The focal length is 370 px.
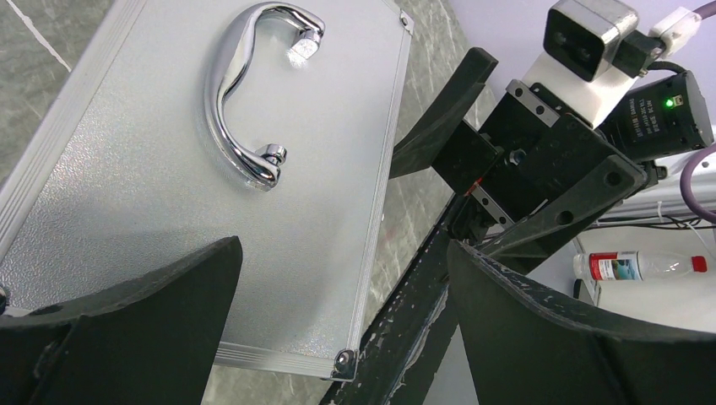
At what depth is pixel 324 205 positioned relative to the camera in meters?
0.190

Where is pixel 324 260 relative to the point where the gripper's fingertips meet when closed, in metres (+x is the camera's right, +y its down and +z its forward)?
(-0.010, 0.011, 0.035)

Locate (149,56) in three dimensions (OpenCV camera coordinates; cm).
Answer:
(-8.2, -5.8, 14.2)

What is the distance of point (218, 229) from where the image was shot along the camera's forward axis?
15.1cm

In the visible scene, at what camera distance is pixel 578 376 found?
0.203 ft

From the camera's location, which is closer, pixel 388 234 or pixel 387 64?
pixel 387 64

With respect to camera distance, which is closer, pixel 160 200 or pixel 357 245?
pixel 160 200

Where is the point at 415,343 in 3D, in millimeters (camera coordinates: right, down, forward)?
(72, 170, 445)

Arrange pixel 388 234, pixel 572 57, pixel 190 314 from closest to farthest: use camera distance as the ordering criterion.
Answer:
pixel 190 314 < pixel 572 57 < pixel 388 234

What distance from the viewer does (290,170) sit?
17.9cm

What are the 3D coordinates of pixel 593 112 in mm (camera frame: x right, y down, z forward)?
(151, -59, 229)

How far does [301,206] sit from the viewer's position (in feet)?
0.592

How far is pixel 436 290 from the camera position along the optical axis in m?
0.491

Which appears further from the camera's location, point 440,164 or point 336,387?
point 336,387

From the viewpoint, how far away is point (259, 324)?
0.510 ft

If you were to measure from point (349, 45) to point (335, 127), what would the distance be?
0.188ft

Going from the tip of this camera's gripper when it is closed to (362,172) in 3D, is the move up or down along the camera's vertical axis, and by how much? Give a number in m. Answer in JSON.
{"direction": "up", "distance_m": 0.036}

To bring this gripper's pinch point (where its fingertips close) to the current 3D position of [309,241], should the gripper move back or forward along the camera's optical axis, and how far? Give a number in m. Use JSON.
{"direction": "forward", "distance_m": 0.031}

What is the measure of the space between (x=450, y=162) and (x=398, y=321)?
0.736 feet

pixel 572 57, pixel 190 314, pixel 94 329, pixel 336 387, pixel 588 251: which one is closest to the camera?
pixel 94 329

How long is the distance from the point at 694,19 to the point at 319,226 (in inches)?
8.86

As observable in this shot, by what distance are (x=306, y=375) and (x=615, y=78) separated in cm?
24.2

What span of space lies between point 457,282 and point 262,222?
0.288 ft

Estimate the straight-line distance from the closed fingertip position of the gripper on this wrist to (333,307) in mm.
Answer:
48

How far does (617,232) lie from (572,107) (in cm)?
72.7

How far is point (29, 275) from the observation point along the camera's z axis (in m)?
0.110

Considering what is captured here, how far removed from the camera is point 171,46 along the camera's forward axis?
14.9 cm
